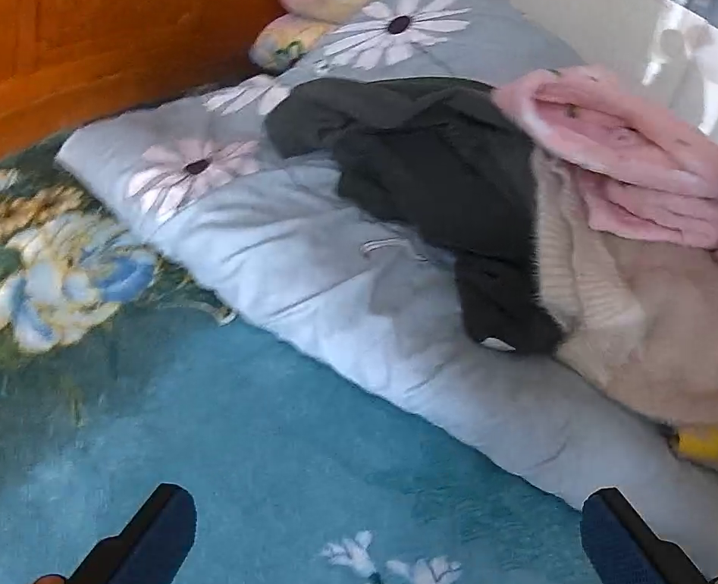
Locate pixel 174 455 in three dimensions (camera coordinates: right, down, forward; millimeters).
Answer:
(-129, 110, 288)

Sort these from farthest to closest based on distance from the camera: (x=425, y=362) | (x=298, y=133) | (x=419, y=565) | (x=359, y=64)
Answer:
(x=359, y=64) > (x=298, y=133) > (x=425, y=362) > (x=419, y=565)

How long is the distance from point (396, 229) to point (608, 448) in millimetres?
282

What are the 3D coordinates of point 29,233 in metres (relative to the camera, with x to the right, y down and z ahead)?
(-0.378, -0.078, 0.435)

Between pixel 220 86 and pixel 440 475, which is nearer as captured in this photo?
pixel 440 475

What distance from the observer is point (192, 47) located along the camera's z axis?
80.9 cm

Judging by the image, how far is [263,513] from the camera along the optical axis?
10.61 inches

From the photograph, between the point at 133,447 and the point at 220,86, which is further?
the point at 220,86

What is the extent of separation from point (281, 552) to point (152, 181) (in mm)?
357

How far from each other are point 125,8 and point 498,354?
803 millimetres

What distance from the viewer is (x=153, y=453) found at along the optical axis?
0.285 meters

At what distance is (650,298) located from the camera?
1.090ft

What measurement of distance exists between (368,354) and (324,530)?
5.14 inches

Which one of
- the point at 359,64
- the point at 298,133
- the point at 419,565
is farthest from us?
the point at 359,64

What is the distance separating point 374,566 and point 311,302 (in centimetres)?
19.8

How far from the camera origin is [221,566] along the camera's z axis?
23.6 centimetres

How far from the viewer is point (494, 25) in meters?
0.726

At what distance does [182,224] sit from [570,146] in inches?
13.11

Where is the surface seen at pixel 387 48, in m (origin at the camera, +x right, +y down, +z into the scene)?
(0.043, -0.419, 0.718)

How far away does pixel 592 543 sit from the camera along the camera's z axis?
94 millimetres

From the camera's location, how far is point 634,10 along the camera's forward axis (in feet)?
3.532

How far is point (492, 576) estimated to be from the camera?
25.7 cm

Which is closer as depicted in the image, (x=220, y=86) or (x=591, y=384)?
(x=591, y=384)
